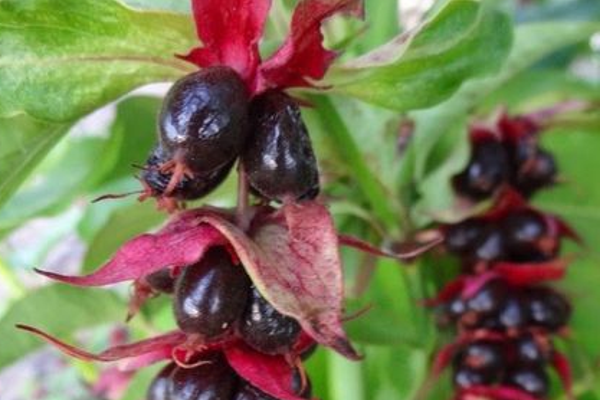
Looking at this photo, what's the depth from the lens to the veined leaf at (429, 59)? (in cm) roughly 15.6 centimeters
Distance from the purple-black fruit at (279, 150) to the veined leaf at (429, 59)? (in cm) roughly 2.6 centimeters
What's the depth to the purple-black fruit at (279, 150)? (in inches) roughly 5.5 inches
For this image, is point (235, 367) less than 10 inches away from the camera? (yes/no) yes
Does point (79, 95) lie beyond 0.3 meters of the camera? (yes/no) no
